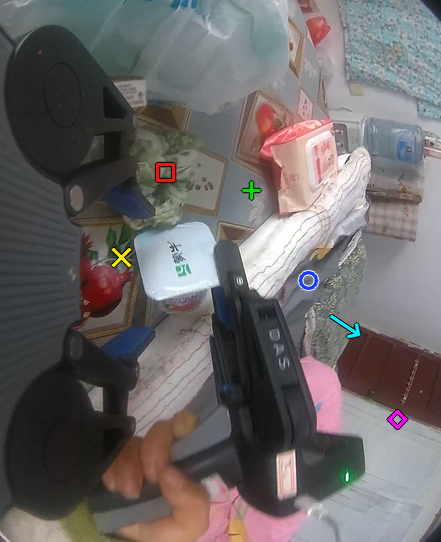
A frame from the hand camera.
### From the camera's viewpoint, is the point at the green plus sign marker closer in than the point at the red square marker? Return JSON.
{"estimate": false}

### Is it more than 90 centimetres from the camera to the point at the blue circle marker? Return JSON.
{"estimate": false}

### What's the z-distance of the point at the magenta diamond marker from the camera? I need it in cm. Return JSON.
{"estimate_cm": 167.0}

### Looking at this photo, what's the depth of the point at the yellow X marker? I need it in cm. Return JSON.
{"estimate_cm": 21.4}

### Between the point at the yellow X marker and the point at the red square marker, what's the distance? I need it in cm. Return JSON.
{"estimate_cm": 8.3}

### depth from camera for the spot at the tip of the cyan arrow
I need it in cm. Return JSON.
{"estimate_cm": 248.5}

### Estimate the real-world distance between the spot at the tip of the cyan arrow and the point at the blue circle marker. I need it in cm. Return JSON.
{"estimate_cm": 268.8}

